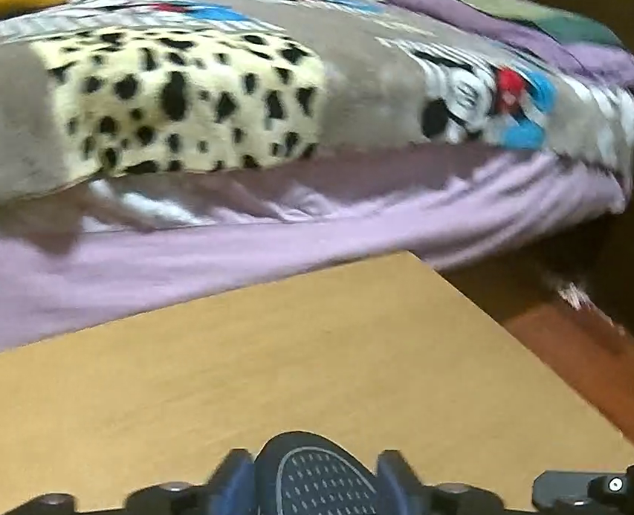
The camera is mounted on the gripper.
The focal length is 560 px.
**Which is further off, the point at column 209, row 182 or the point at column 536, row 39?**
the point at column 536, row 39

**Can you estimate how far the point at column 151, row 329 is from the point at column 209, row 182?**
17.6 cm

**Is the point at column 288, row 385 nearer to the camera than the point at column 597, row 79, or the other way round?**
the point at column 288, row 385

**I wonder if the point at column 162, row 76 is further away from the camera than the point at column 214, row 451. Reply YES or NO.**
YES

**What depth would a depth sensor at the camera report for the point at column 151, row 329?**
43.3 cm

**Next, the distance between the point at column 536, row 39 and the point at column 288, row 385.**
101.0 cm

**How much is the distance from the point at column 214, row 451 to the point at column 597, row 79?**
107.7 cm

